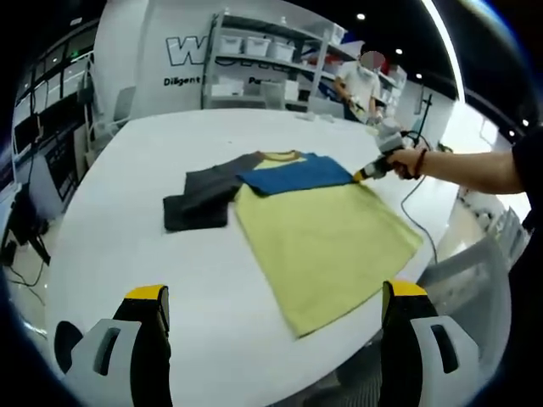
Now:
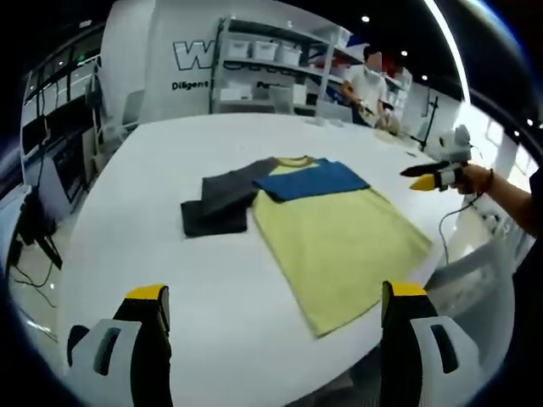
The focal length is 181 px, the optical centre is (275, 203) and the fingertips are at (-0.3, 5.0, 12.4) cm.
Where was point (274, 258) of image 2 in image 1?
[254, 254]
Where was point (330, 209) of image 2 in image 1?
[315, 204]
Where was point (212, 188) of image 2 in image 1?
[195, 183]
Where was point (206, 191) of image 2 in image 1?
[189, 185]
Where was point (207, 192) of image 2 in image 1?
[190, 186]
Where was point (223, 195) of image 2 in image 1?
[205, 189]
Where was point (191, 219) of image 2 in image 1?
[173, 214]
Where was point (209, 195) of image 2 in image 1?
[191, 190]
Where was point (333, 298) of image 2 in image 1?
[315, 296]
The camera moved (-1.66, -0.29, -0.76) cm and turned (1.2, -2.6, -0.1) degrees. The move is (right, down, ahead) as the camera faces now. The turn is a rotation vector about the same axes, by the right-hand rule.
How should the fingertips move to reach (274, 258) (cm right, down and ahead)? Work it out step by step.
In image 1: (254, 254)
Lens distortion: small
With the camera's turn undone = (254, 254) rotated by (-1.2, 2.6, 0.1) degrees = (262, 258)
Parallax in x = 262 − 274 = -12 px
Pixels from centre = 262 − 275 = -13 px
Depth = (focal length × move right − pixels from centre × move ahead) / parallax = (181 × (-1.66) − (-13) × (-0.76)) / (-12) = (-300.46 − 9.88) / (-12) = -310.34 / (-12) = 25.9 cm
Right of the camera ≈ -0.2 cm
Down from the camera ≈ 8.1 cm
Offset = (right, down, depth) − fingertips = (-0.2, 8.1, 25.9) − (-0.3, 5.0, 12.4) = (0.1, 3.1, 13.5) cm
If I closed now, would that point be between the fingertips? no
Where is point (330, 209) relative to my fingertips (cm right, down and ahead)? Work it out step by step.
In image 1: (315, 204)
Lens distortion: small
With the camera's turn undone = (315, 204) rotated by (-1.2, 2.6, 0.1) degrees = (324, 208)
Parallax in x = 324 − 330 = -6 px, too small to triangulate
Estimated depth ≈ 35.7 cm
Right of the camera ≈ 11.2 cm
Down from the camera ≈ 1.4 cm
Offset = (right, down, depth) − fingertips = (11.2, 1.4, 35.7) − (-0.3, 5.0, 12.4) = (11.5, -3.6, 23.3) cm
If I closed now, would that point be between the fingertips? no
